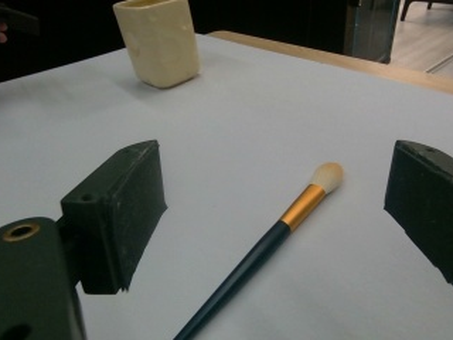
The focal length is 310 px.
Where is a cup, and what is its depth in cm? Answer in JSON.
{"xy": [153, 20], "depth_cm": 39.1}
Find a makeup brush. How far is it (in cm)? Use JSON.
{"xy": [326, 179], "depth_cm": 24.1}
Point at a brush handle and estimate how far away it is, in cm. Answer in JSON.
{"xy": [264, 248], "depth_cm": 19.8}
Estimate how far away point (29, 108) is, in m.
0.44
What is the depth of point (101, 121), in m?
0.39
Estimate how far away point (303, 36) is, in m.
1.53
